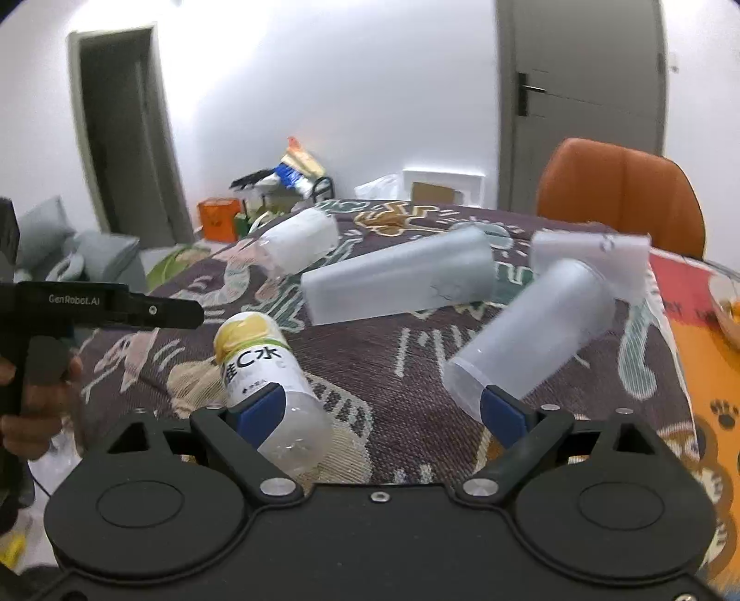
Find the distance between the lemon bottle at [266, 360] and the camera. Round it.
0.22 m.
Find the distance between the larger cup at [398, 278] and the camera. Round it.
0.33 m.
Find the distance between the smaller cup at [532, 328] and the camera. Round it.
0.24 m.
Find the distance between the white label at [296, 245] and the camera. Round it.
0.41 m.
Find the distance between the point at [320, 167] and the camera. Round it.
1.95 m.
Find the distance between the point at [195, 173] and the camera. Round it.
2.46 m.
